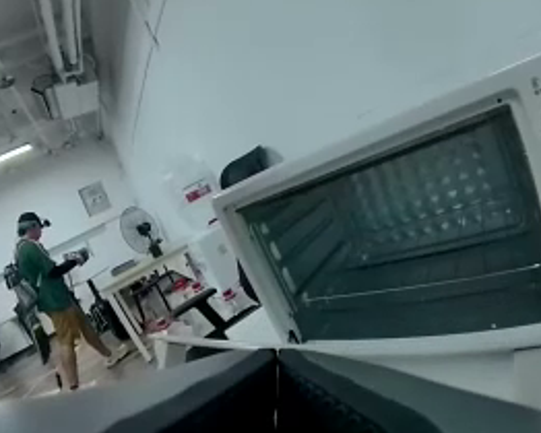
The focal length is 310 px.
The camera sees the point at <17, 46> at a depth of 251.4 centimetres.
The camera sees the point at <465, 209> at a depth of 44.8 centimetres.
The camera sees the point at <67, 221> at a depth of 479.0 centimetres.
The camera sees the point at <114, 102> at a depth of 360.6 centimetres.
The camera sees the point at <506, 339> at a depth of 24.8 centimetres.
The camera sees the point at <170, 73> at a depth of 182.7 centimetres.
